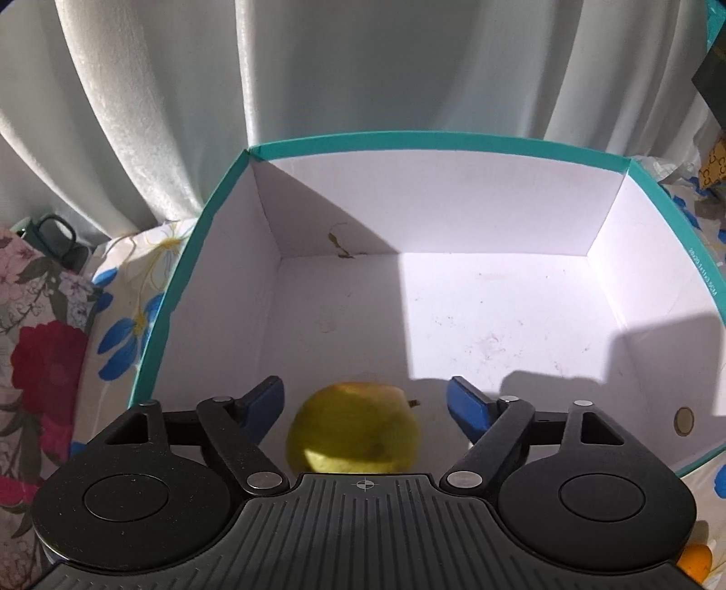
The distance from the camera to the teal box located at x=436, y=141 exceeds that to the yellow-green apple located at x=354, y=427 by 52mm.
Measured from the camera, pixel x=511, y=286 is 249mm away.
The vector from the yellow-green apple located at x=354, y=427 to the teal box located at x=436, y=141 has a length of 171mm.
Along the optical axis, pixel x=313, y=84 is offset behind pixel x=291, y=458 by 98mm.
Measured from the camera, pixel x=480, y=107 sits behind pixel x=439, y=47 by 60mm.
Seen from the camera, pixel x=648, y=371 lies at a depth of 180mm.
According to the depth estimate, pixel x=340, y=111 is 281mm from the camera.
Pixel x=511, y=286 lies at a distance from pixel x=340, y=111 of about 216mm.
